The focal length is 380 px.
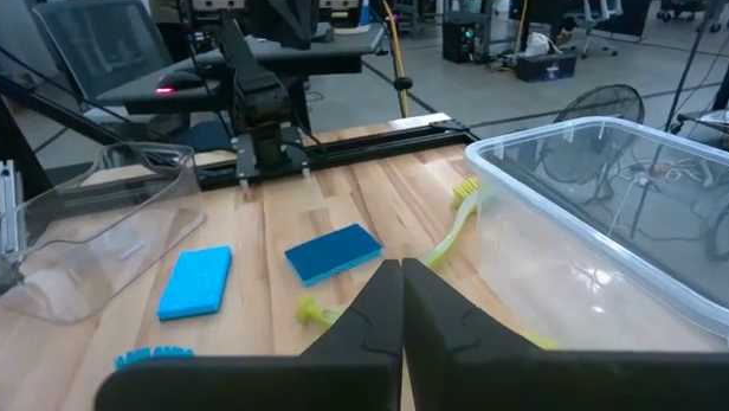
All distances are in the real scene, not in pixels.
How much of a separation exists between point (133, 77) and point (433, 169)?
1591mm

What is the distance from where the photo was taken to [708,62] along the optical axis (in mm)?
3857

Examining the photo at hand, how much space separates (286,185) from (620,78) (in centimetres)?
433.8

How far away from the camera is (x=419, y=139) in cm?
73.8

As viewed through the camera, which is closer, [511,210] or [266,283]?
[511,210]

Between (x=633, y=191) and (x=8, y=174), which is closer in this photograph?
(x=633, y=191)

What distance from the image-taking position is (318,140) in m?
0.767

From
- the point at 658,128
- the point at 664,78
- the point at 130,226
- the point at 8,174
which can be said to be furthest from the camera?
the point at 664,78

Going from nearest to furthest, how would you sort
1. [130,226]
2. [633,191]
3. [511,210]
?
1. [511,210]
2. [633,191]
3. [130,226]

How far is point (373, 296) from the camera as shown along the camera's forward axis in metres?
0.079

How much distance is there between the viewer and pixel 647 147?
1.201ft

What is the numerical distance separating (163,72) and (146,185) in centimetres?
71.0

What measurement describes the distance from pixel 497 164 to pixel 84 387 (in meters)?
0.441

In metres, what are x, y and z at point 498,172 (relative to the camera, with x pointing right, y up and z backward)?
(0.113, 0.028, -0.322)

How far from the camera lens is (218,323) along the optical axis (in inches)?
15.59

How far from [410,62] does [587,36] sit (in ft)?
7.238

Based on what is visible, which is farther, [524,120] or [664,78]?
[664,78]

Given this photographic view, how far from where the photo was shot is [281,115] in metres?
0.637

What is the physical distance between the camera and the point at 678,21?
558.5 centimetres

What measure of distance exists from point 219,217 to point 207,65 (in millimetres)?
633

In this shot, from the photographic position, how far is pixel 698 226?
1.131 ft

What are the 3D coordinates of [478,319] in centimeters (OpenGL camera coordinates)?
(2.1, -2.1, -6.9)

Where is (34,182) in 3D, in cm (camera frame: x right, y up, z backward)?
(-50.1, 3.4, -57.8)
